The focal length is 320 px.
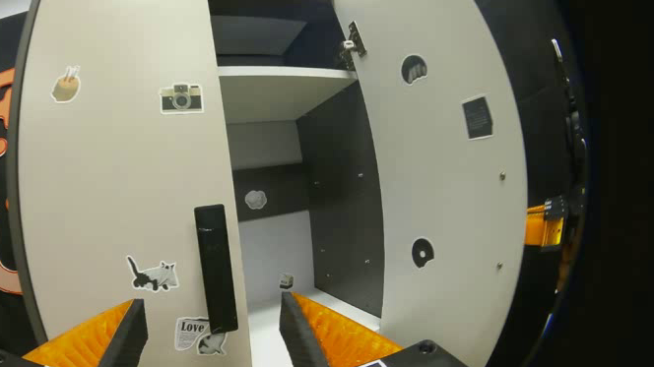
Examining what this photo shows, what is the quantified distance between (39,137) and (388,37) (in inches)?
17.58

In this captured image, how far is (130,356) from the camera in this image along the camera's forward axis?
0.317 feet

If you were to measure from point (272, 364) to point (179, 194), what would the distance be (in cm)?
29.5

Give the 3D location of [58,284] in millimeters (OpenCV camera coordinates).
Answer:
(-274, 139, 232)

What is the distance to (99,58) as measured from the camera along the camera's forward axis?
274mm

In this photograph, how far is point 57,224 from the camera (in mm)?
238

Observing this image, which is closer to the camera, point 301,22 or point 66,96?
point 66,96

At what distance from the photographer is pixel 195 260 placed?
12.44 inches

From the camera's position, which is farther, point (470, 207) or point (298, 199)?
point (298, 199)

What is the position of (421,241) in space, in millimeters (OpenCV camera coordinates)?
(123, 81, 379)

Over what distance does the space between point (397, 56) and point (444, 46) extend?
7.7 centimetres

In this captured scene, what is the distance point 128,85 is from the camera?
29.2 centimetres

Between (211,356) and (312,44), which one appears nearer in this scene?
(211,356)

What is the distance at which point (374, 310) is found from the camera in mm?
464

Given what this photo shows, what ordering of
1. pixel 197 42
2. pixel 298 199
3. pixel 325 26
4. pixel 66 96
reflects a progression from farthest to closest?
pixel 298 199
pixel 325 26
pixel 197 42
pixel 66 96

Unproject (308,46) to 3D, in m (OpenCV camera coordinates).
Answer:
(-0.017, -0.281, 0.531)

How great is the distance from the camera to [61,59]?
9.71 inches

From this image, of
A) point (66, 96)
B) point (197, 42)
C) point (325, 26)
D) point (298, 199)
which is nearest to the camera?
point (66, 96)

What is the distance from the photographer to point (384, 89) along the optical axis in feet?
1.30

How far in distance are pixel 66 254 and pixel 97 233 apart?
0.05 metres

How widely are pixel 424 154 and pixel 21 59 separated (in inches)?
20.24

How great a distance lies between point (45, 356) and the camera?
59 millimetres

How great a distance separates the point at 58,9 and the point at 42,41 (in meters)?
0.07
